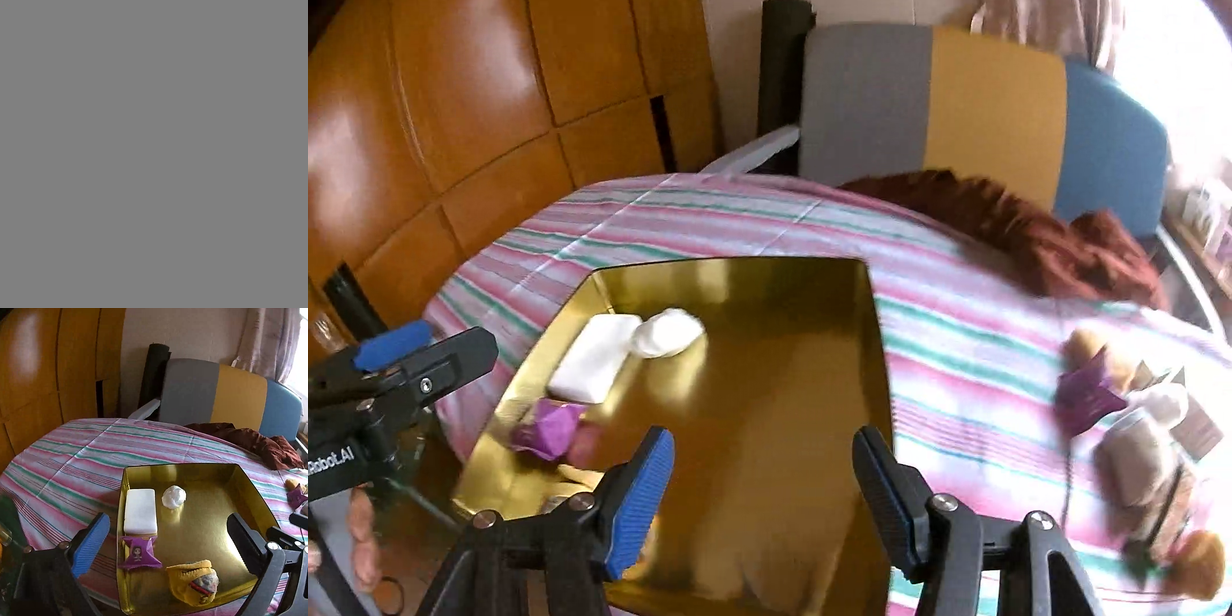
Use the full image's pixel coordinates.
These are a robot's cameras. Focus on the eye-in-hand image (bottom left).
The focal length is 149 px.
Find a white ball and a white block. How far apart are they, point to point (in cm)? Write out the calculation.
White ball: at (173, 500), depth ≈ 26.9 cm
White block: at (140, 510), depth ≈ 26.5 cm
Gap in the image plane ≈ 6.4 cm
Depth gap = 26.9 - 26.5 = 0.4 cm
Straight-line distance = sqrt(gap in the image plane^2 + depth gap^2) = sqrt(6.4^2 + 0.4^2) = 6.4 cm
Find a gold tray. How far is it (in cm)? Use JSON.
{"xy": [248, 480], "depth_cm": 30.3}
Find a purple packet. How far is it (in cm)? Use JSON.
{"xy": [139, 553], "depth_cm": 18.5}
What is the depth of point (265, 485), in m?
0.372
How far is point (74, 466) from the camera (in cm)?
36.7
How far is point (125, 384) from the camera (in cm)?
123.3
